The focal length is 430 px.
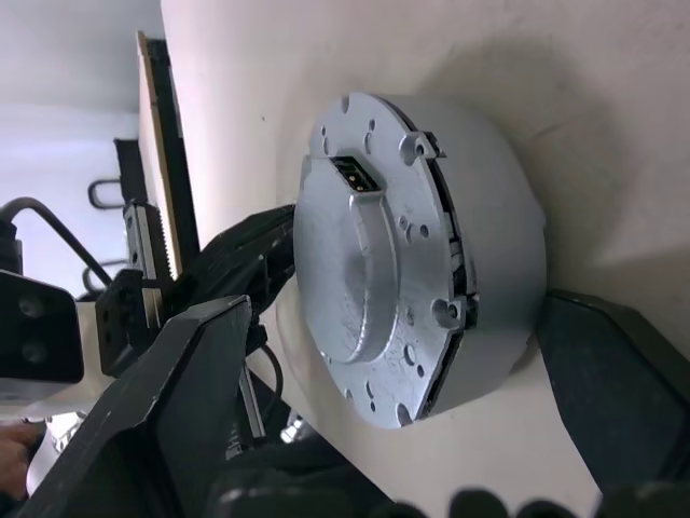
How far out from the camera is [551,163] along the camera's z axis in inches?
3.80

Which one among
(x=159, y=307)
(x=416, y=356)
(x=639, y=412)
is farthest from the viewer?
(x=159, y=307)

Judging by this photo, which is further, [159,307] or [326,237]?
[159,307]

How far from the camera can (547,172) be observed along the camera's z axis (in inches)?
3.85

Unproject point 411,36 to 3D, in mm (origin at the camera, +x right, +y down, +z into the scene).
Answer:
(21, -70, 130)

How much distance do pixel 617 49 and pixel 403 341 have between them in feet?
0.242

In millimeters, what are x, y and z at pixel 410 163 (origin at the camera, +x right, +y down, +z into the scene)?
(14, -21, 89)

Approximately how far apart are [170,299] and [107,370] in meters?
0.036

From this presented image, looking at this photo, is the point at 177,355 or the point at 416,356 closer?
the point at 177,355

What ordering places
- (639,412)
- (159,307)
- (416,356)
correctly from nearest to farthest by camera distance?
(639,412), (416,356), (159,307)

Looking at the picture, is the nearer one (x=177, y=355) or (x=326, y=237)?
(x=177, y=355)

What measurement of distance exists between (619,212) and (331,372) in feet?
0.298

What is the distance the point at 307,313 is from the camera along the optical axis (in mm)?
136

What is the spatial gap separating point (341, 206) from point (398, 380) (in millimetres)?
45

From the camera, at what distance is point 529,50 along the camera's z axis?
0.315ft

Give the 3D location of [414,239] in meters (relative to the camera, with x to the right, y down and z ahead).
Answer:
(0.015, -0.005, 0.089)

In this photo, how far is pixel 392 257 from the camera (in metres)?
0.096

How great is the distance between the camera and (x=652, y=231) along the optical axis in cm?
8.2

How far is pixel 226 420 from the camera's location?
83 mm

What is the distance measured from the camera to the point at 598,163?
0.288ft

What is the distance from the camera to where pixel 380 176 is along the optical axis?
100 millimetres

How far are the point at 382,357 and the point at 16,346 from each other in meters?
0.122

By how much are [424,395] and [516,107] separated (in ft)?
0.235
